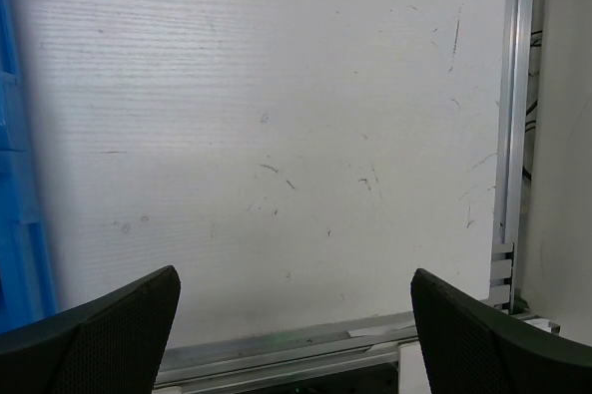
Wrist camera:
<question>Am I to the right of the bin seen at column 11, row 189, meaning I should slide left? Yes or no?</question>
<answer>yes</answer>
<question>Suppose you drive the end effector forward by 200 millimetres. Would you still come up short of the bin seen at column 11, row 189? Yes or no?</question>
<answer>no</answer>
